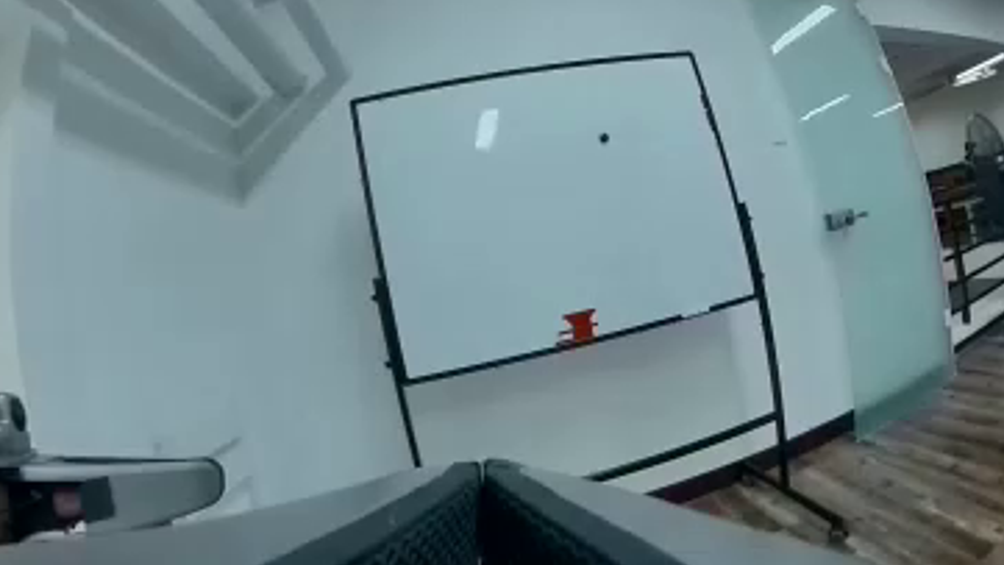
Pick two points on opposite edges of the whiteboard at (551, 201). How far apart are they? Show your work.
Physical span ≈ 77.4 cm
Edge pixels: (524, 74), (575, 311)
Apparent span = √((575 - 524)² + (311 - 74)²) = 242 px
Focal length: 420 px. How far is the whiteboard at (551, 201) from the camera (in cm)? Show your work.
Depth = focal length × physical span / apparent span = 420 × 77.4 / 242 = 134.3 cm
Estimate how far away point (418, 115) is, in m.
1.279
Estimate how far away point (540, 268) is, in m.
1.259
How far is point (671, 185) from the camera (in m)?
1.308
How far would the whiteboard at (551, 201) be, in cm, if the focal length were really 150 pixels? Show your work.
Depth = focal length × physical span / apparent span = 150 × 77.4 / 242 = 48.0 cm
